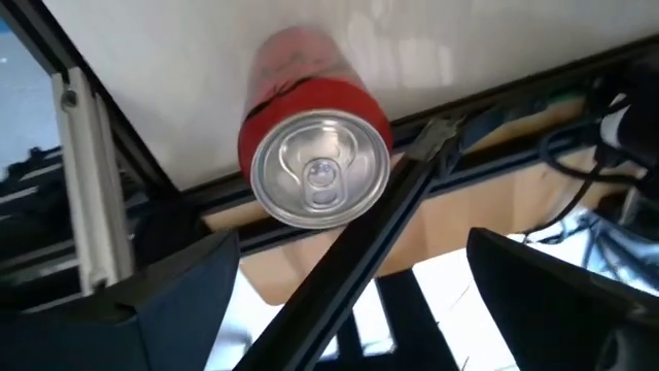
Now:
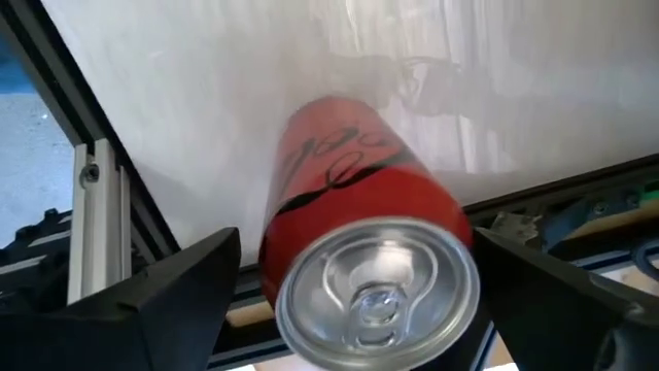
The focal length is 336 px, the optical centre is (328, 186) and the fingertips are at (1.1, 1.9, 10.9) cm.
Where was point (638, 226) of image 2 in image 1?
[548, 128]
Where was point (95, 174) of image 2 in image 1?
[73, 100]
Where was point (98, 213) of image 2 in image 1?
[83, 137]
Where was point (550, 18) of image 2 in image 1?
out of view
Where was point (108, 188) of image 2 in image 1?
[88, 113]
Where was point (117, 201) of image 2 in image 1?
[98, 125]
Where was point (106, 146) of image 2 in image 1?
[80, 74]
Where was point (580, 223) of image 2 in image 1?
[495, 125]
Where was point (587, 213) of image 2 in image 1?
[501, 117]
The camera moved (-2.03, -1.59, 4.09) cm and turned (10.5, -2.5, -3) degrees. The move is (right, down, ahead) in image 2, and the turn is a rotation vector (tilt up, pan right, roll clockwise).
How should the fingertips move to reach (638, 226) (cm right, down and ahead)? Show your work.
In image 1: (548, 128)
Lens distortion: small
With the camera's turn undone = (548, 128) rotated by (-10.5, 2.5, 3) degrees = (568, 201)
Disparity in x = 568 - 638 = -70 px
Pixels from centre = 568 - 328 = 240 px
Depth = (focal length * move right - pixels from centre * move ahead) / disparity = (336 * (-2.03) - 240 * 4.09) / (-70) = (-682.08 - 981.6) / (-70) = -1663.68 / (-70) = 23.8 cm
Right of the camera: about 22.3 cm
Down from the camera: about 2.8 cm
From the fingertips = (right, down, depth) - fingertips = (22.3, 2.8, 23.8) - (1.1, 1.9, 10.9) = (21.2, 0.9, 12.9) cm
Between the fingers? no
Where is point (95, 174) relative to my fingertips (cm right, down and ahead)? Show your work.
In image 1: (73, 100)
Lens distortion: small
With the camera's turn undone = (73, 100) rotated by (-10.5, 2.5, 3) degrees = (106, 153)
Disparity in y = 153 - 174 = -21 px
Pixels from centre = 153 - 186 = -33 px
Depth = (focal length * move down - pixels from centre * move ahead) / disparity = (336 * (-1.59) - (-33) * 4.09) / (-21) = (-534.24 - (-134.97)) / (-21) = -399.27 / (-21) = 19.0 cm
Right of the camera: about -13.4 cm
Down from the camera: about -0.7 cm
From the fingertips = (right, down, depth) - fingertips = (-13.4, -0.7, 19.0) - (1.1, 1.9, 10.9) = (-14.5, -2.6, 8.1) cm
Between the fingers? no
